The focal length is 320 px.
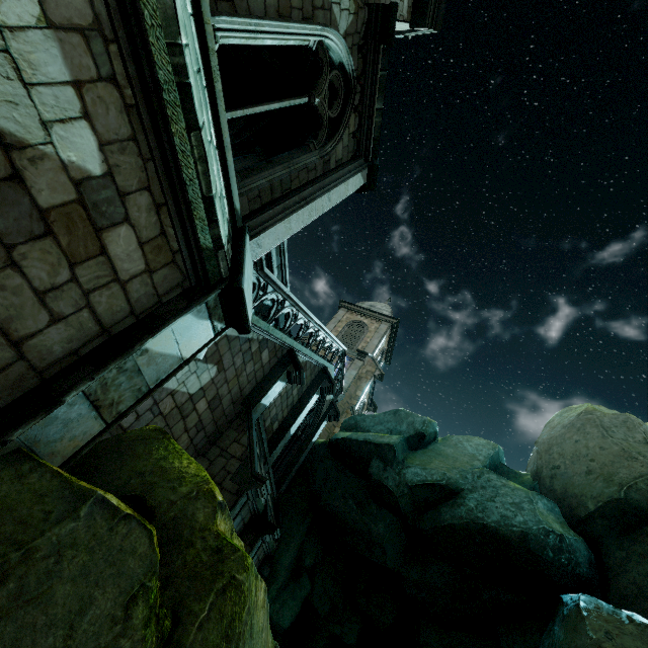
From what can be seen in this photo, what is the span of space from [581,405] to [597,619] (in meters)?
6.50

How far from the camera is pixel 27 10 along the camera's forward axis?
82.7 inches

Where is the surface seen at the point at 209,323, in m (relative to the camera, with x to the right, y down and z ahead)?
(-1.46, -0.01, 4.13)

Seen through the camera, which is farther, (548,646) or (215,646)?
(548,646)

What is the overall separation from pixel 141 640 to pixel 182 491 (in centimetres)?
127

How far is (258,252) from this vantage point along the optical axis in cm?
571

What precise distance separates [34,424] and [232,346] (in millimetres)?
5085

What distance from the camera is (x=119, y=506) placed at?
2557 mm

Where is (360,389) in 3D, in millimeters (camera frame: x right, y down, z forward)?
(2625, 4639, 23016)

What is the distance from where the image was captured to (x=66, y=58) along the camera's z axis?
2.34 meters

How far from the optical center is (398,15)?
8086mm

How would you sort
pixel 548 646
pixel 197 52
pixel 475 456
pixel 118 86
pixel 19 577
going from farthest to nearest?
pixel 475 456 → pixel 548 646 → pixel 197 52 → pixel 118 86 → pixel 19 577

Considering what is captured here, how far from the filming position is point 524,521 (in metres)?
9.01

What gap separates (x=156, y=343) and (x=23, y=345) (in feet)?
3.46

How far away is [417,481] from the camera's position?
36.3ft

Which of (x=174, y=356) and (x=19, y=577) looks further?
(x=174, y=356)

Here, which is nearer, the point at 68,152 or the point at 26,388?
the point at 68,152

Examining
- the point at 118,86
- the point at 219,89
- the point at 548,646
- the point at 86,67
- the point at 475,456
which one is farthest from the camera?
the point at 475,456

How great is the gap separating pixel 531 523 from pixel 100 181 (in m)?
11.8

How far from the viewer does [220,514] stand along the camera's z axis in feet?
11.5

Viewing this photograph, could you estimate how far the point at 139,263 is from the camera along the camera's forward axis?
3.36 m

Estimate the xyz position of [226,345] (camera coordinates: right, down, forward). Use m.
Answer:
(-2.26, 0.50, 7.48)

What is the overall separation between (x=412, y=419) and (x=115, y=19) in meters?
13.1
